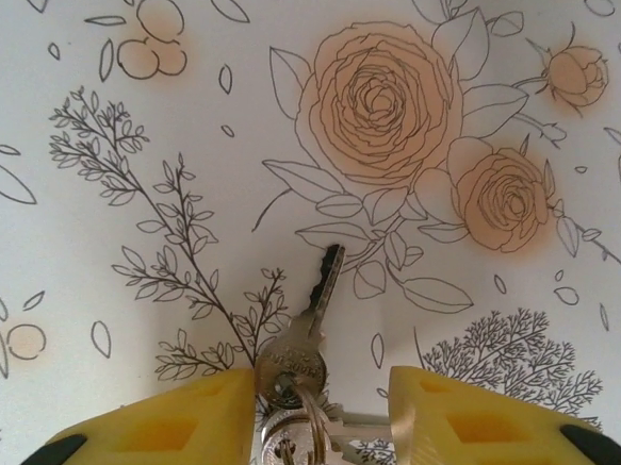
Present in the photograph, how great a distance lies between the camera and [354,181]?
98 millimetres

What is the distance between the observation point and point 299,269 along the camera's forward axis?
0.318 ft

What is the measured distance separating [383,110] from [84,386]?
0.299ft

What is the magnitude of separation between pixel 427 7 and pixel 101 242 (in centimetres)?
9.2

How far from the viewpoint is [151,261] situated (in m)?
0.09

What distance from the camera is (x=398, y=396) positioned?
8.3 centimetres

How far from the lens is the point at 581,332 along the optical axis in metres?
0.12

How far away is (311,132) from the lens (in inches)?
3.74

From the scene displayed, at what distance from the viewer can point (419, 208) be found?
10.2cm

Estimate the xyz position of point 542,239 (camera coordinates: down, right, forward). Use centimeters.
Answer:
(0.2, 6.3, 11.1)

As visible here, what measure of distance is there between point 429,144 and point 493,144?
18mm

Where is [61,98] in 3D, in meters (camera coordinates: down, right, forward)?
(-0.027, -0.050, 0.083)

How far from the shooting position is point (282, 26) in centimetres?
9.2

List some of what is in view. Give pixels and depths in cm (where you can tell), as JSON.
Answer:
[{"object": "top key", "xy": [309, 324], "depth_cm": 9.7}, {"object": "key ring", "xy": [287, 452]}]

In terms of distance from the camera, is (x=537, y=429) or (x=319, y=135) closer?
(x=537, y=429)

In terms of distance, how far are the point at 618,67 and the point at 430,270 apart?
78 mm
